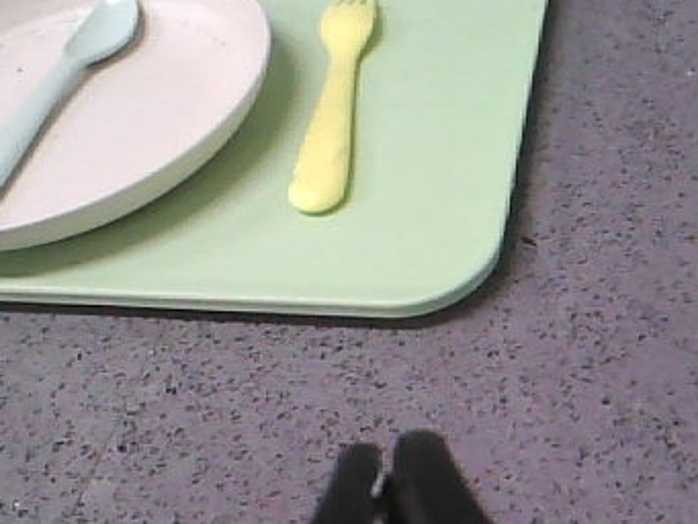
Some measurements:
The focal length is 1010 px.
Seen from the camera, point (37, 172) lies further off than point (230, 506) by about 126 millimeters.
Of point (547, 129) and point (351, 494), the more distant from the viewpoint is point (547, 129).
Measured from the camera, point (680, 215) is 346 millimeters away.
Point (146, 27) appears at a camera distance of 494 millimeters.
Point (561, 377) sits 308 millimeters from the camera.
